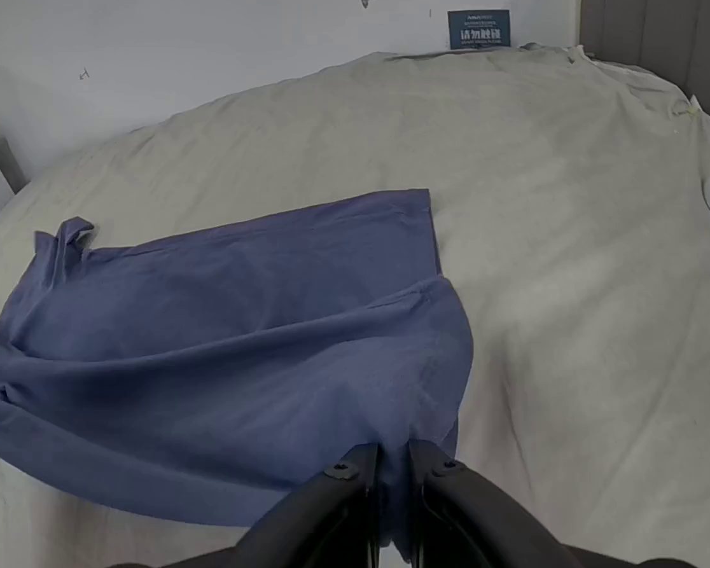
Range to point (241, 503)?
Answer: 19.7 centimeters
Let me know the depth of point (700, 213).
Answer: 24.6 centimeters
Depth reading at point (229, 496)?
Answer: 20.1 centimeters
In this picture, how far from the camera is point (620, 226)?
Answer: 26.1 centimeters
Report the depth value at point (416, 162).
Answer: 38.9 centimeters
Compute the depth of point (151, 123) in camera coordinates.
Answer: 105.7 centimeters
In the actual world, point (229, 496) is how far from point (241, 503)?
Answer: 1.0 centimeters
